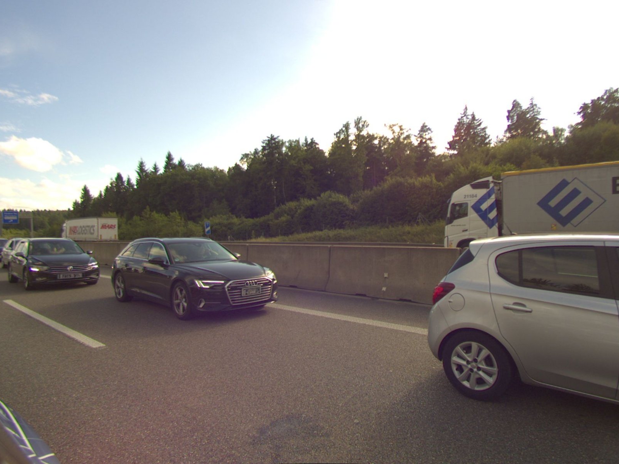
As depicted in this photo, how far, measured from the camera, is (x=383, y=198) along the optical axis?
1682 inches

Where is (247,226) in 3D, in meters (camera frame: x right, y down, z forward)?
(-9.50, -0.85, 59.68)

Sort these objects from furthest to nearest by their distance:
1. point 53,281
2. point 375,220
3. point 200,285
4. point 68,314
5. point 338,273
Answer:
point 375,220
point 53,281
point 338,273
point 68,314
point 200,285

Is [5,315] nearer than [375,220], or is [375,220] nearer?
[5,315]

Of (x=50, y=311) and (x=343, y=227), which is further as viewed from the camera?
(x=343, y=227)

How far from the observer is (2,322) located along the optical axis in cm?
718

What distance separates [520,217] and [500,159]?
41571 millimetres

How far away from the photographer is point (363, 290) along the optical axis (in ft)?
30.1

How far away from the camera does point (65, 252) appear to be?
13.2 meters

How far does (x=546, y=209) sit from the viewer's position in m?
18.1

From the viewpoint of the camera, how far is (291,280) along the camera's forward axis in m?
10.9

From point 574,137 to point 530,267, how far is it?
5995cm

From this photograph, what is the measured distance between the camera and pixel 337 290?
9.66 metres

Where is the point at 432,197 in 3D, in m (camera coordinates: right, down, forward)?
(12.37, -3.41, 38.49)

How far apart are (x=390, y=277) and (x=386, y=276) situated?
10 centimetres

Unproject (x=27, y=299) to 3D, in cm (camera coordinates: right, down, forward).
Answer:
(-694, 163, 975)

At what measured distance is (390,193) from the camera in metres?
41.7

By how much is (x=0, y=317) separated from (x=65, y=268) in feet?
12.3

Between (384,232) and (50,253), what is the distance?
26512 millimetres

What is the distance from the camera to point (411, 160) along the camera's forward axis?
7076 centimetres

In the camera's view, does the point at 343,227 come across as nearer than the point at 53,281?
No

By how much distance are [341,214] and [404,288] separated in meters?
38.0

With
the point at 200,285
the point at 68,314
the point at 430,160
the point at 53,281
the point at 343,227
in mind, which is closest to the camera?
the point at 200,285
